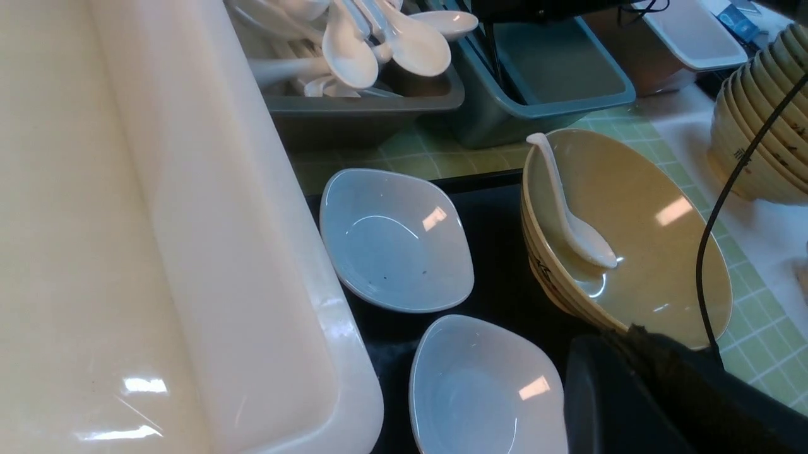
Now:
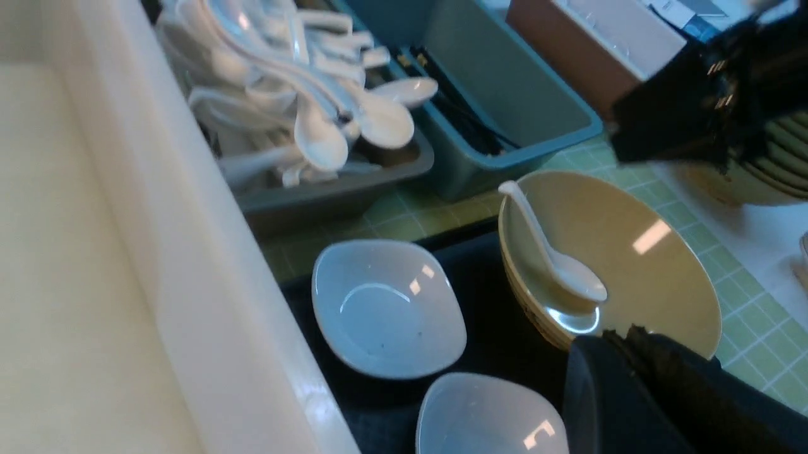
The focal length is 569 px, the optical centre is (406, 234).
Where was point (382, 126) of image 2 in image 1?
[415, 53]
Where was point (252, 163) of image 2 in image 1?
[271, 70]
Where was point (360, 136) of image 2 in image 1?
[391, 60]
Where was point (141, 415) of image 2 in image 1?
[132, 308]
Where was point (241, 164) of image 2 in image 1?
[260, 69]
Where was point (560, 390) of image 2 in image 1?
[558, 350]
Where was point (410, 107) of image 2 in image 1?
[448, 38]
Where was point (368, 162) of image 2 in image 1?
[391, 92]
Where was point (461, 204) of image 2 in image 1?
[479, 153]
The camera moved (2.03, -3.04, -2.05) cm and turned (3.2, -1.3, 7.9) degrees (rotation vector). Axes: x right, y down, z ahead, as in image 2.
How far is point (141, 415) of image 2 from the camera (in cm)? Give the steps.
Same point in image 1: (132, 308)
Lens distortion: small
With the camera's turn undone = (132, 308) rotated by (-3.2, 1.3, -7.9) degrees = (160, 376)
Disparity in y = 376 - 415 = -39 px
Pixels from centre = 376 - 234 = 142 px
Depth = (focal length · move down - pixels from centre · move ahead) / disparity = (569 · (-3.04) - 142 · (-2.05)) / (-39) = (-1729.76 - (-291.1)) / (-39) = -1438.66 / (-39) = 36.9 cm
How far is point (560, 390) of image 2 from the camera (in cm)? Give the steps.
Same point in image 1: (558, 350)
Lens distortion: small
With the camera's turn undone = (558, 350) rotated by (-3.2, 1.3, -7.9) degrees = (591, 361)
Disparity in x = 591 - 560 = 31 px
Pixels from centre = 591 - 406 = 185 px
Depth = (focal length · move right - pixels from centre · move ahead) / disparity = (569 · 2.03 - 185 · (-2.05)) / 31 = (1155.07 - (-379.25)) / 31 = 1534.32 / 31 = 49.5 cm
